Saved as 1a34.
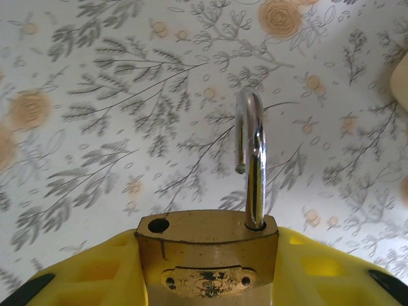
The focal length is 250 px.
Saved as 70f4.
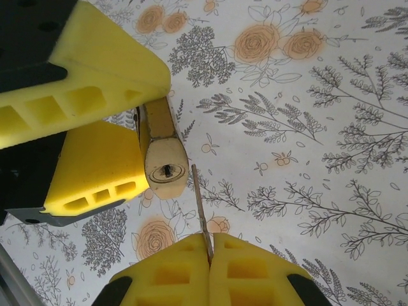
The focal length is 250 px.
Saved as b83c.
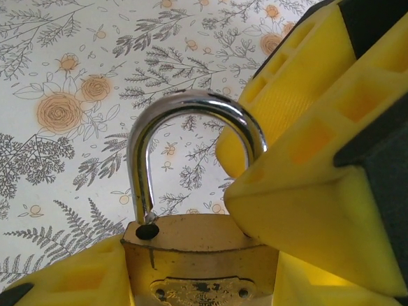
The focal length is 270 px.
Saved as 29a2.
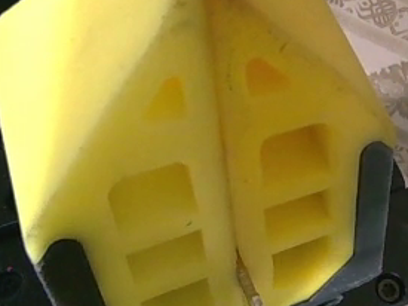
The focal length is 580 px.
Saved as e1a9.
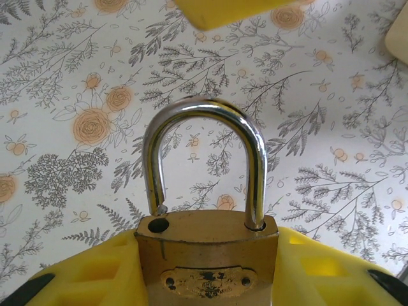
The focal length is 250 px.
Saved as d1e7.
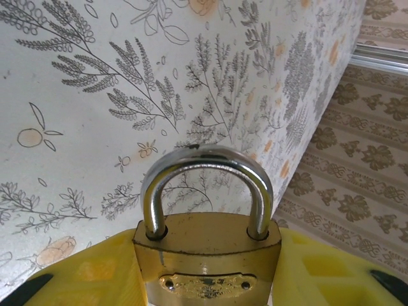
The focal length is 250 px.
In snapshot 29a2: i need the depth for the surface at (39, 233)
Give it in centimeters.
From where the picture was taken, the surface at (39, 233) is about 7.2 cm away.

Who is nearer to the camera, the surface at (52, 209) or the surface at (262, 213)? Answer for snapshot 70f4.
From the camera's viewpoint, the closer of the surface at (52, 209) and the surface at (262, 213) is the surface at (52, 209).

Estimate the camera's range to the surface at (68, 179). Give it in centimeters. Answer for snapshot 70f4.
In camera coordinates, the surface at (68, 179) has a depth of 11.6 cm.

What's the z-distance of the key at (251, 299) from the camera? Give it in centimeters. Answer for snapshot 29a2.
Along the camera's viewing axis, the key at (251, 299) is 8.6 cm out.

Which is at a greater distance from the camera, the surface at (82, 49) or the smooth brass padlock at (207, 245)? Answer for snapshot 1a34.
Between the surface at (82, 49) and the smooth brass padlock at (207, 245), the greater distance from the camera belongs to the surface at (82, 49).

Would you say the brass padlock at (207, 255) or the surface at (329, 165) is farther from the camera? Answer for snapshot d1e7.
Seen from the camera, of the brass padlock at (207, 255) and the surface at (329, 165) the further one is the surface at (329, 165).

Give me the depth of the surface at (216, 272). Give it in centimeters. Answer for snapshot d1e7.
The surface at (216, 272) sits 7.7 cm from the camera.

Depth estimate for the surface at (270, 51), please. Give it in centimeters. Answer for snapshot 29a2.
From the lens, the surface at (270, 51) is about 6.3 cm away.

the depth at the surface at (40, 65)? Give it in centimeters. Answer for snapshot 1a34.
Seen from the camera, the surface at (40, 65) lies at a depth of 19.0 cm.

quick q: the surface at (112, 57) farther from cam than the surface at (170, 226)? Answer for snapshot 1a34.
yes

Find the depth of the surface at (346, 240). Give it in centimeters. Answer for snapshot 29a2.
The camera sees the surface at (346, 240) at a depth of 9.2 cm.

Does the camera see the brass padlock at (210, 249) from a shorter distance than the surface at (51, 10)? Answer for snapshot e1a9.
yes

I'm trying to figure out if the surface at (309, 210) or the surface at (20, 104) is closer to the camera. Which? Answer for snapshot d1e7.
Weighing the surface at (309, 210) against the surface at (20, 104) for camera distance, the nearer is the surface at (20, 104).

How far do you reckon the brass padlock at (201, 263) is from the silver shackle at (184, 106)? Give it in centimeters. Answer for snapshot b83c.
The Euclidean distance from the brass padlock at (201, 263) to the silver shackle at (184, 106) measures 4.2 cm.

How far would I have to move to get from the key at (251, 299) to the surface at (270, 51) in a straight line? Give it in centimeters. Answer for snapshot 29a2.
The distance separating the key at (251, 299) and the surface at (270, 51) is roughly 4.0 cm.

